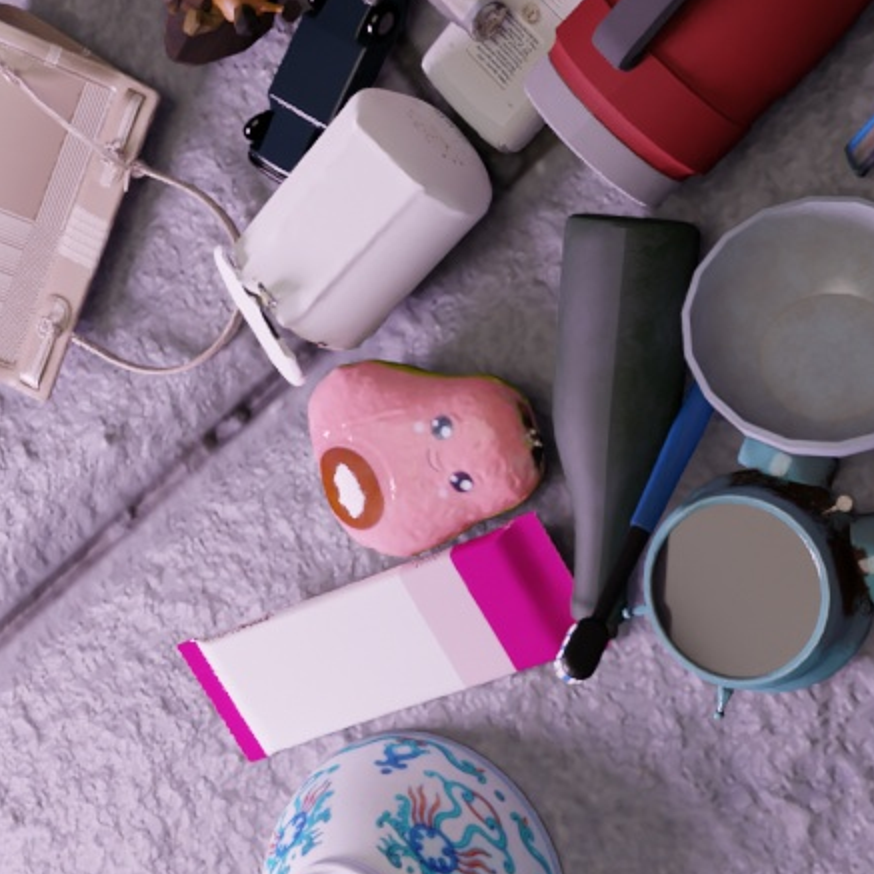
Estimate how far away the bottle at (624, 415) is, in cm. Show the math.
Edges: (616, 216), (590, 616)
True size ≈ 16.5 cm
Apparent size = √((616 − 590)² + (616 − 216)²) = 401 px
Focal length ≈ 1840 px
Distance from the camera = focal length × true size / apparent size = 1840 × 16.5 / 401 = 75.7 cm
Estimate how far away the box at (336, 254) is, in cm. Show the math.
Edges: (452, 121), (252, 333)
True size ≈ 12.8 cm
Apparent size = √((452 − 252)² + (333 − 121)²) = 291 px
Distance from the camera = focal length × true size / apparent size = 1840 × 12.8 / 291 = 80.9 cm
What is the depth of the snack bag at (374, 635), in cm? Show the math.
Edges: (216, 709), (571, 575)
True size ≈ 16.9 cm
Apparent size = √((571 − 216)² + (709 − 575)²) = 379 px
Distance from the camera = focal length × true size / apparent size = 1840 × 16.9 / 379 = 82.0 cm
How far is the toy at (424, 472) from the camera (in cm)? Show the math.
Edges: (312, 455), (543, 455)
True size ≈ 10.1 cm
Apparent size = 543 − 312 = 231 px
Distance from the camera = focal length × true size / apparent size = 1840 × 10.1 / 231 = 80.5 cm
